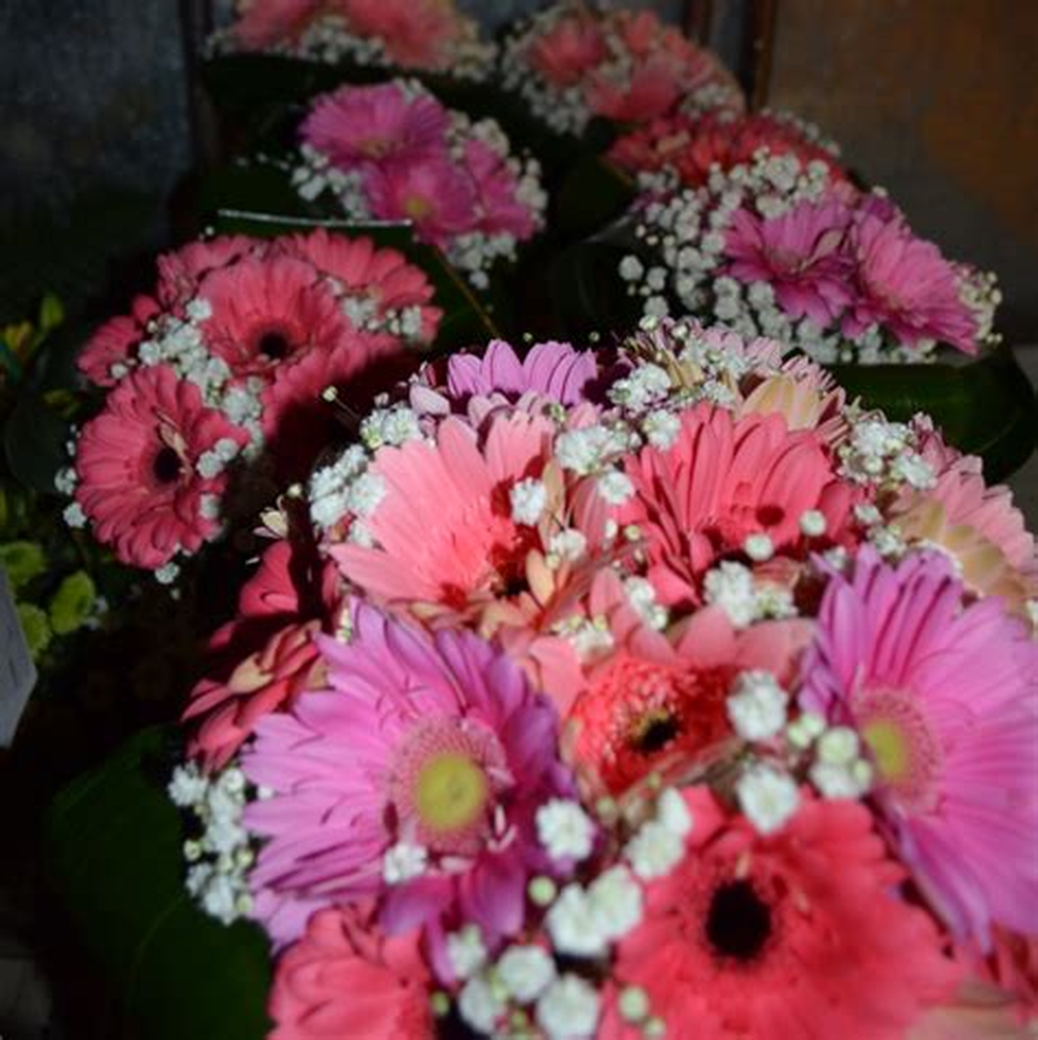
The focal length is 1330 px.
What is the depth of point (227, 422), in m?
0.81
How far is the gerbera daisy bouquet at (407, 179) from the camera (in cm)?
115.2
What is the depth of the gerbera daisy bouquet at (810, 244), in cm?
90.5
